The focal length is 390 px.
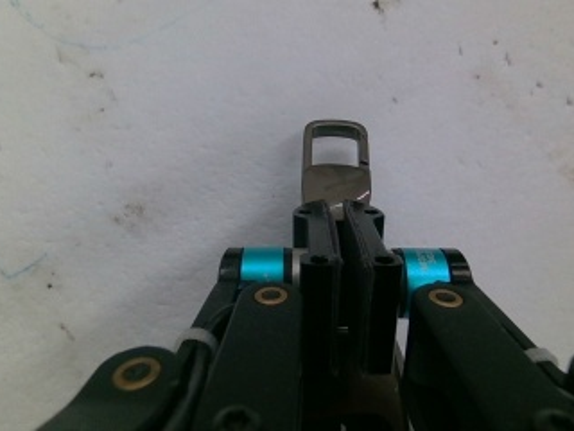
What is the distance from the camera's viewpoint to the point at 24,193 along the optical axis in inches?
5.31

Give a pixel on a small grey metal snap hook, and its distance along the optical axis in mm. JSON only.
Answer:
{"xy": [336, 171], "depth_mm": 119}

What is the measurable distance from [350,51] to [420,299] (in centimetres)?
11.9

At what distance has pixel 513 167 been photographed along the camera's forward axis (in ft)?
0.491

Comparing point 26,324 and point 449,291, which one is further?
point 26,324

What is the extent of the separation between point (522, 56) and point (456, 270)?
0.431ft

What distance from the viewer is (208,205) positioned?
0.453 feet

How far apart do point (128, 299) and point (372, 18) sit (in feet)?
0.474

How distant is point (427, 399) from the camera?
0.229 ft

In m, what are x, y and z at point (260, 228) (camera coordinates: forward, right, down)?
(0.137, -0.009, 0.005)

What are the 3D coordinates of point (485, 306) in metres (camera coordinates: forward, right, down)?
(0.071, 0.037, 0.017)

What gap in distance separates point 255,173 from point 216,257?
0.109 ft

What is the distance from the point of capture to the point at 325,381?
82 mm

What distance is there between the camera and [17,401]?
0.120m

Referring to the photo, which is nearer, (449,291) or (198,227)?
(449,291)

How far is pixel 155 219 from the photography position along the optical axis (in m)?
0.136

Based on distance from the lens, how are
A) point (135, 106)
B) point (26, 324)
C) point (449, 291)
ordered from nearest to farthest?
1. point (449, 291)
2. point (26, 324)
3. point (135, 106)

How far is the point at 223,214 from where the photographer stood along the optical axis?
13.8 cm
